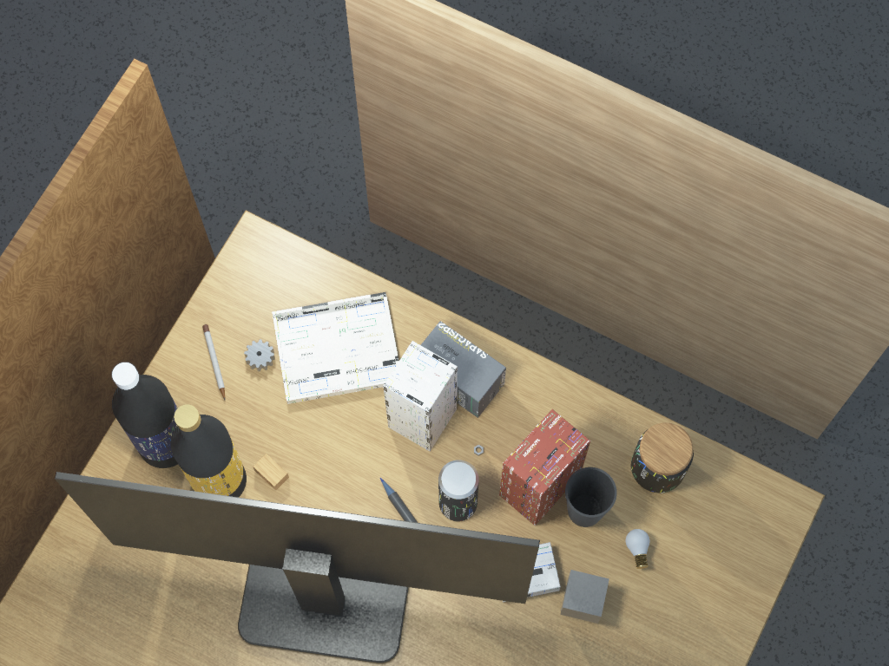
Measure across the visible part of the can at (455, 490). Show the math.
Physical size: about 5.1 cm
Endpoints: (438, 490), (477, 490)
Size in the image = 477 - 438 = 39 px
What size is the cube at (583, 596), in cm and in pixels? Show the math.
Physical size: about 6.0 cm
Endpoints: (579, 618), (589, 574)
Size in the image = sqrt((589 - 579)^2 + (618 - 574)^2) = 45 px
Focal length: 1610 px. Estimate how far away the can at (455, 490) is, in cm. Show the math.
Depth = focal length * physical size / size in the image = 1610 * 5.1 / 39 = 210.5 cm
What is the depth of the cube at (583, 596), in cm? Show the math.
Depth = focal length * physical size / size in the image = 1610 * 6.0 / 45 = 214.7 cm
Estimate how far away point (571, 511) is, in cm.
215.6
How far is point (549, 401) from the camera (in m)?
2.29
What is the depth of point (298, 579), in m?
1.98
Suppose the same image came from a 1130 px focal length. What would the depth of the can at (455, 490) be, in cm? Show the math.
Depth = focal length * physical size / size in the image = 1130 * 5.1 / 39 = 147.8 cm
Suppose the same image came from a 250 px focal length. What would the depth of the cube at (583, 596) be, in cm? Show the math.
Depth = focal length * physical size / size in the image = 250 * 6.0 / 45 = 33.3 cm
